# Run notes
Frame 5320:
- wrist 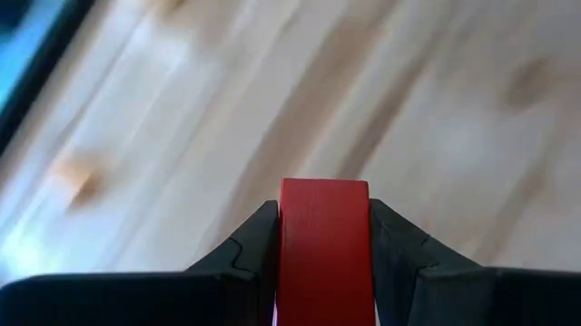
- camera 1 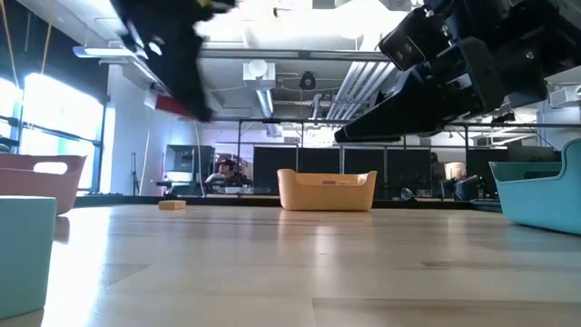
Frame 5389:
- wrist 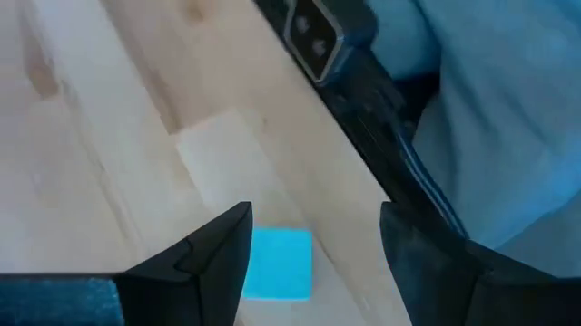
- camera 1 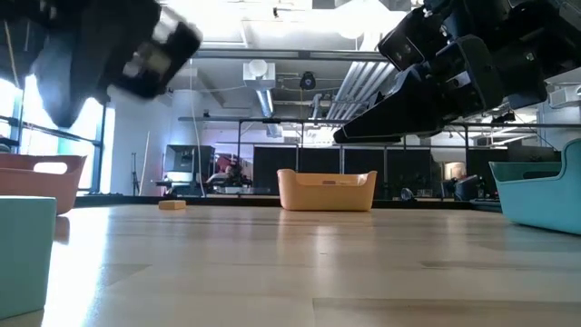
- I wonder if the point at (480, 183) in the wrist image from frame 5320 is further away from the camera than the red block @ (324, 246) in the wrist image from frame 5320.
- yes
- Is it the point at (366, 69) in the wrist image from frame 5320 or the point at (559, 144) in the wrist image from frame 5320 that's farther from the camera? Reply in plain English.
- The point at (366, 69) in the wrist image from frame 5320 is further away.
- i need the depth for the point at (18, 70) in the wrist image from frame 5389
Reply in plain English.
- About 6.7 inches.
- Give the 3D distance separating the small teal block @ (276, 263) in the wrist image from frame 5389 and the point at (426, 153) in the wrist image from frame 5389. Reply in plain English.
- It's about 4.7 inches.
